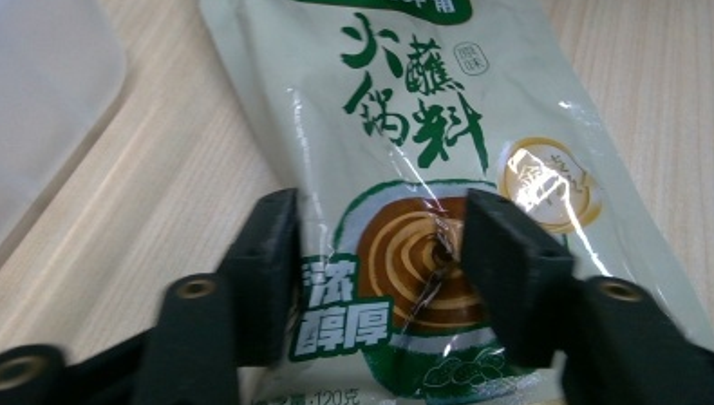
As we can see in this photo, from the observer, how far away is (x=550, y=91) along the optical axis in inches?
5.35

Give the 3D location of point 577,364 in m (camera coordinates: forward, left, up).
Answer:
(0.061, -0.034, -0.025)

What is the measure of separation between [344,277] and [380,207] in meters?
0.021

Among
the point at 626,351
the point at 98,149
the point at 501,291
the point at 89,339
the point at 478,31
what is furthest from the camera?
the point at 478,31

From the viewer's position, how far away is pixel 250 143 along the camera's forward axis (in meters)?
0.124

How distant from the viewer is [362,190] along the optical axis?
0.088 metres

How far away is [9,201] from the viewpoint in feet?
0.325

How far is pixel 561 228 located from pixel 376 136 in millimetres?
60

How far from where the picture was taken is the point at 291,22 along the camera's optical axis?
103 millimetres

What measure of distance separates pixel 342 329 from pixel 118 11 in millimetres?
146

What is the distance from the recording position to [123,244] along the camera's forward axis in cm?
11.0

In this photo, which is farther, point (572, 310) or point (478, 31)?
point (478, 31)

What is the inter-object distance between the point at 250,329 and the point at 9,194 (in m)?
0.082

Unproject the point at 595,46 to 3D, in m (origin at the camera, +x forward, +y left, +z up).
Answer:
(0.145, -0.088, 0.058)

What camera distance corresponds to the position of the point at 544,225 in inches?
4.39

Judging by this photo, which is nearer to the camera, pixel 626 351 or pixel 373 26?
pixel 626 351

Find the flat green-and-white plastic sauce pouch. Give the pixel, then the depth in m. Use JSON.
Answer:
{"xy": [416, 150], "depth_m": 0.111}

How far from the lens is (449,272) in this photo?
92 millimetres
